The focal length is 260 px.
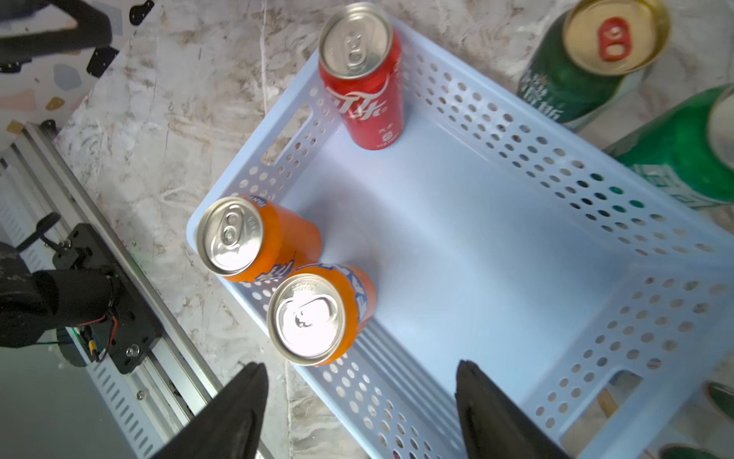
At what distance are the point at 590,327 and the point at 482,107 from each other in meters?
0.204

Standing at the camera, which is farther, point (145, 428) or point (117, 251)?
point (117, 251)

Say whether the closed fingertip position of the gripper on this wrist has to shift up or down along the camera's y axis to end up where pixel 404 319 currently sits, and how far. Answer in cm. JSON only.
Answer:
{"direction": "down", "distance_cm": 3.6}

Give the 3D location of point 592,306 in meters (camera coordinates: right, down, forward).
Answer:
(0.209, 0.066, 0.233)

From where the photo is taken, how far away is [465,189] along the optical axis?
266mm

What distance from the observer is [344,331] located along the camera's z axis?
0.163 metres

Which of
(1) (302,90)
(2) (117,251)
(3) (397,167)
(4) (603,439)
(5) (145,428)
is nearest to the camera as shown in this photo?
(4) (603,439)

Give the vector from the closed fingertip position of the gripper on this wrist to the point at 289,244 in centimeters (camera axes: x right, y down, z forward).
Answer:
(-5.9, -3.8, 11.3)

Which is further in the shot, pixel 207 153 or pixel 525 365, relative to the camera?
pixel 207 153

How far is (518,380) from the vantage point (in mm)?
238

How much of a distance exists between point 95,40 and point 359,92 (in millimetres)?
162

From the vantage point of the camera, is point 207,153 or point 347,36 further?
point 207,153

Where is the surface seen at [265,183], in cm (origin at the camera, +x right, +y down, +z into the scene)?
(-9.9, -4.3, 26.7)

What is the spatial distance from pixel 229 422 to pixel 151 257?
1.183ft

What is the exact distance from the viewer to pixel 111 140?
376 millimetres

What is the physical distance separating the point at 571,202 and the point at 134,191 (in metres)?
0.519

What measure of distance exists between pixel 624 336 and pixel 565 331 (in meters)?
0.042

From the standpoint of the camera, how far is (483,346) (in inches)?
9.72

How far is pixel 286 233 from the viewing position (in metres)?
0.205

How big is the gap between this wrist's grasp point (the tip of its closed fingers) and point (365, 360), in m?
0.190

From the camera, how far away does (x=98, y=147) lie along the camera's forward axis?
0.380m

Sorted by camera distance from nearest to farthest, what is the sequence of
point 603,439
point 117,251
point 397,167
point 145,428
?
point 603,439 → point 397,167 → point 145,428 → point 117,251

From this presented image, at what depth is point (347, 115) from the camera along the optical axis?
0.732 feet

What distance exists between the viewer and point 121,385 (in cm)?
32.3

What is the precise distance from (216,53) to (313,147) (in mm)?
212

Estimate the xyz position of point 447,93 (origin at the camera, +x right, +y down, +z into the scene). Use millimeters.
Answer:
(77, -113, 232)

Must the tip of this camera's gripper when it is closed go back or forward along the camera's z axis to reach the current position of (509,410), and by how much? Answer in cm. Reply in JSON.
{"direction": "back", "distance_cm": 2.6}
